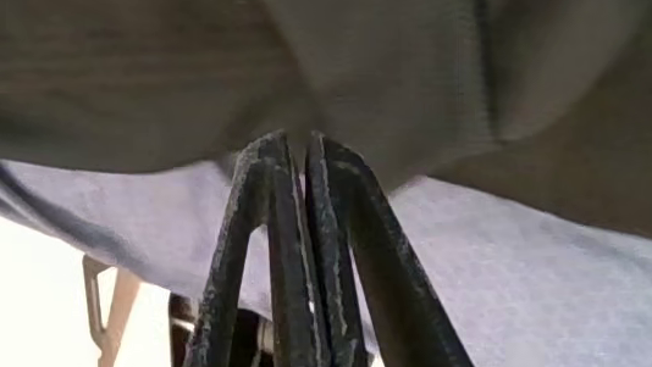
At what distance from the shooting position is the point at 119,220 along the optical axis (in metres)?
0.404

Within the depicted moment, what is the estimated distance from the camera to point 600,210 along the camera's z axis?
0.904ft

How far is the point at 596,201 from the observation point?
0.897 feet

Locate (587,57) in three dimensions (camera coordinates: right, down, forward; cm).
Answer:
(6.8, -3.3, 21.4)

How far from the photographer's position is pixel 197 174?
1.145 feet

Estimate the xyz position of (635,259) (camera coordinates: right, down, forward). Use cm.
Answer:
(11.2, 2.8, 30.3)

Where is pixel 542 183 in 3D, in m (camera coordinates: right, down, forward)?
(0.072, 0.000, 0.277)

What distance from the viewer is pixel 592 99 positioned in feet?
0.812

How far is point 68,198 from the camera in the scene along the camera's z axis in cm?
40.8

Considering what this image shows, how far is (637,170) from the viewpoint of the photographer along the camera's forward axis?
257mm

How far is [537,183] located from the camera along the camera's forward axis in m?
0.278

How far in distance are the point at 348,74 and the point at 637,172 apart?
0.329 feet

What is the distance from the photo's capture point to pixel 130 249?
0.423 m

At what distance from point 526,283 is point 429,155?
0.113 m
